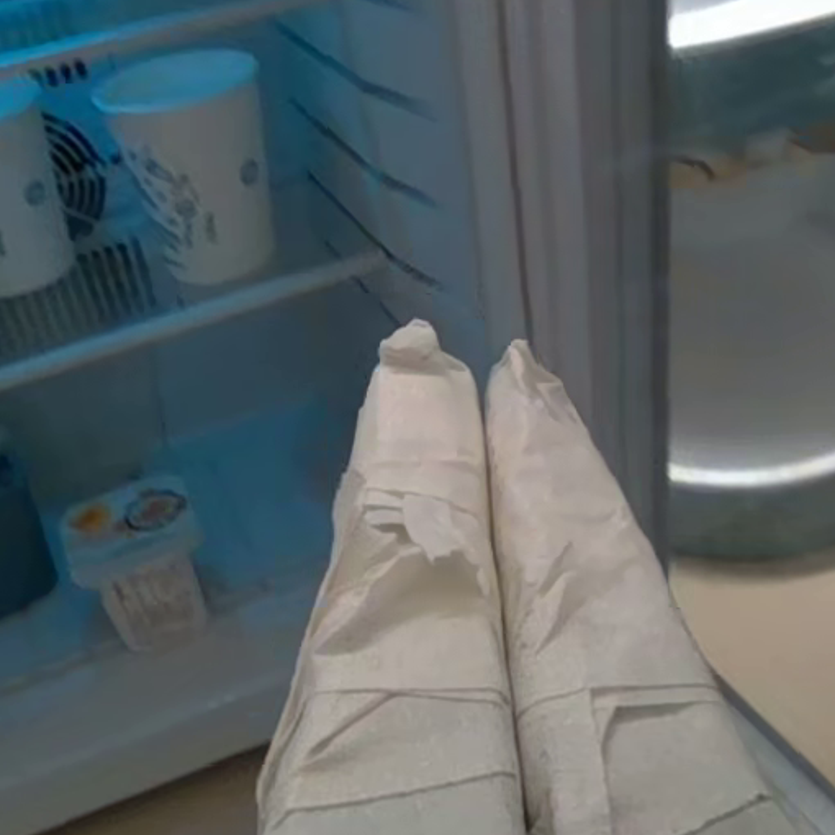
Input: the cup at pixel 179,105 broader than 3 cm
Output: Yep.
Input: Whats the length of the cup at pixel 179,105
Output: 9.9 cm.
